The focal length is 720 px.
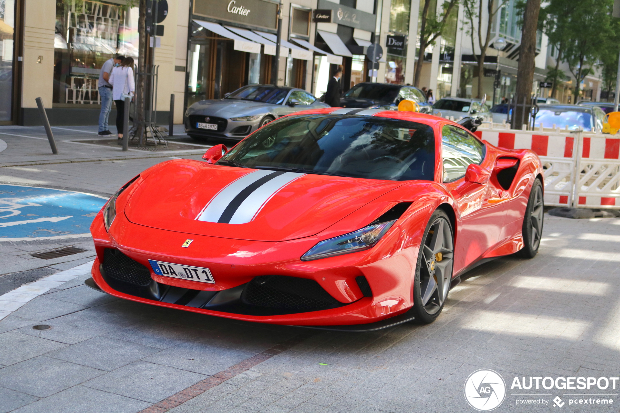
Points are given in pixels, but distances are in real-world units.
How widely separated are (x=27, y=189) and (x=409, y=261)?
5638 mm

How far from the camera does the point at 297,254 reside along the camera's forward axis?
3.67 m

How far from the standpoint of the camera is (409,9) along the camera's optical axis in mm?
38469

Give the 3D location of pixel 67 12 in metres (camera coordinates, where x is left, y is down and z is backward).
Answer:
(5.72, -4.59, -16.95)

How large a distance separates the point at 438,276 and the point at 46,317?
7.68ft

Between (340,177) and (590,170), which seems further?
(590,170)

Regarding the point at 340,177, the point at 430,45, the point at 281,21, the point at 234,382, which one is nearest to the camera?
the point at 234,382

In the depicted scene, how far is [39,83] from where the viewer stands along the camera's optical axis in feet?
53.8

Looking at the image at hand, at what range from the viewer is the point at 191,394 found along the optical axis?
3.12 metres

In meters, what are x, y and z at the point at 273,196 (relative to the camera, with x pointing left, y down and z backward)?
(0.21, -0.06, -4.13)

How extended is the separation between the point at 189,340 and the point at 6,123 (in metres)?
13.8

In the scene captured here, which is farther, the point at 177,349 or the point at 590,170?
the point at 590,170

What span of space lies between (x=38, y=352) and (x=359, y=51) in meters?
29.6

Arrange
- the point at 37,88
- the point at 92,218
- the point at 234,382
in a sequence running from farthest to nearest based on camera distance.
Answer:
the point at 37,88 > the point at 92,218 > the point at 234,382

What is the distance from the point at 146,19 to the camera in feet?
46.4

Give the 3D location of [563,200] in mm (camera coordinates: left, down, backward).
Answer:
(-3524, -85, -9977)

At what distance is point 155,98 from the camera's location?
1532cm

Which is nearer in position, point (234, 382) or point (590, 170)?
point (234, 382)

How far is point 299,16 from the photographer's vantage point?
2752 cm

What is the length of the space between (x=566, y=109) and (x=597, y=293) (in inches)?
471

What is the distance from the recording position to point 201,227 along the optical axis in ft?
12.8

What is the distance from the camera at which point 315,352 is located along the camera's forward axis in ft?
12.5

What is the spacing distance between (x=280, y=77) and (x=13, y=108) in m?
11.8
